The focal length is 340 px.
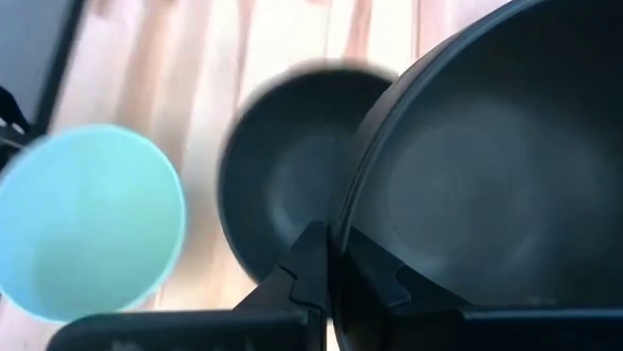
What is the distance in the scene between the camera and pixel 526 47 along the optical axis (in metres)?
0.113

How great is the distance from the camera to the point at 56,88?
0.345m

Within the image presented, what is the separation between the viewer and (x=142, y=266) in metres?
0.284

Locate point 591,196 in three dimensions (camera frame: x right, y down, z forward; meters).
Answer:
(0.114, 0.009, 0.139)

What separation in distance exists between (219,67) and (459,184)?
30.0 cm

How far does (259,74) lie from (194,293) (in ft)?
0.752

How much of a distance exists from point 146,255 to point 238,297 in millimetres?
90

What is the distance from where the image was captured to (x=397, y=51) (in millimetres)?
380

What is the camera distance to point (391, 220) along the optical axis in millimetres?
135

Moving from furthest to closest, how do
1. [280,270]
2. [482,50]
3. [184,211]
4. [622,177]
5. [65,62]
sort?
1. [65,62]
2. [184,211]
3. [622,177]
4. [482,50]
5. [280,270]

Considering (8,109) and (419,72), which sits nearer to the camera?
(419,72)

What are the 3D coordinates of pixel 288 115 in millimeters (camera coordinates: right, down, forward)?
(-16, -40, 229)

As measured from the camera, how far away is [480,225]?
0.142 m

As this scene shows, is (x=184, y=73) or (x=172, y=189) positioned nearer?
(x=172, y=189)

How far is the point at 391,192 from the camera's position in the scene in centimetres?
13.2

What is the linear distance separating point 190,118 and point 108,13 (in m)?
0.159

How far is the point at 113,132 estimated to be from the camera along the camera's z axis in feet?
0.872

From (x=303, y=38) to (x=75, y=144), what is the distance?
0.246 metres

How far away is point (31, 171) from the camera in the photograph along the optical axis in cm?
26.2

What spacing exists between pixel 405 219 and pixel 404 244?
0.41 inches

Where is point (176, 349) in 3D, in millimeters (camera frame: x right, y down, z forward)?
(-14, 18, 34)

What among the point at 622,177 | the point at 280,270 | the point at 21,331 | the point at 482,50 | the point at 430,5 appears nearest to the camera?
the point at 280,270

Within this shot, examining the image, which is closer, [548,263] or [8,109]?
[548,263]
